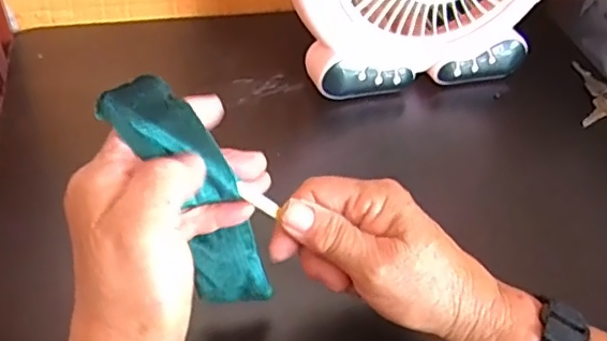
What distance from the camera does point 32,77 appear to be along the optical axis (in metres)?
0.530

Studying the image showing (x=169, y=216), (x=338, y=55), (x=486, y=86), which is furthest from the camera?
(x=486, y=86)

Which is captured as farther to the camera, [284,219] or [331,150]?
[331,150]

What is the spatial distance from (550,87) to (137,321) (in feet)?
1.525

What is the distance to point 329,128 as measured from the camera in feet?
1.793

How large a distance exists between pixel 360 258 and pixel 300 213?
3.9 cm

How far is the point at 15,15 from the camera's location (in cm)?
56.1

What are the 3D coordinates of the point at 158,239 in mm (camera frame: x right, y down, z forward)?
(-58, 27, 245)

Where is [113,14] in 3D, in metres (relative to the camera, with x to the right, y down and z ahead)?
(-0.182, -0.149, 0.589)

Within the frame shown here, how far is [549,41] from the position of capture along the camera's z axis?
23.94 inches

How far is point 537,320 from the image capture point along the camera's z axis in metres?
0.317

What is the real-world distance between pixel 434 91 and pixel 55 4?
1.179 ft

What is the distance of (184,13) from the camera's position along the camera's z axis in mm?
606

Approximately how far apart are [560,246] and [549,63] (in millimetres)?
174

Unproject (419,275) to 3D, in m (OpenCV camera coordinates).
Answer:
(0.059, 0.053, 0.311)

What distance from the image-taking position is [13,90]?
51.5 centimetres

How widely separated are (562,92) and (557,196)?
97 mm

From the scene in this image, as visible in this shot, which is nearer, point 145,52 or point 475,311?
point 475,311

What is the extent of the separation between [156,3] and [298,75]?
6.39 inches

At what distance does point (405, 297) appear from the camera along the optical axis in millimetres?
311

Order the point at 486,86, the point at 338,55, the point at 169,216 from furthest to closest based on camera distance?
the point at 486,86, the point at 338,55, the point at 169,216

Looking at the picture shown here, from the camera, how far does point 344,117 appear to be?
0.549m
